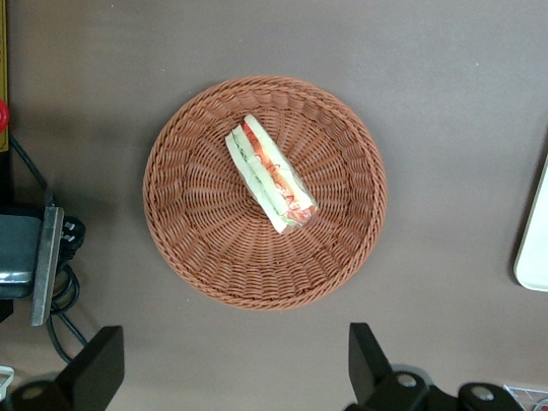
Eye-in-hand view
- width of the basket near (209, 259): 29.1 cm
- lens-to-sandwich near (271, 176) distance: 42.4 cm
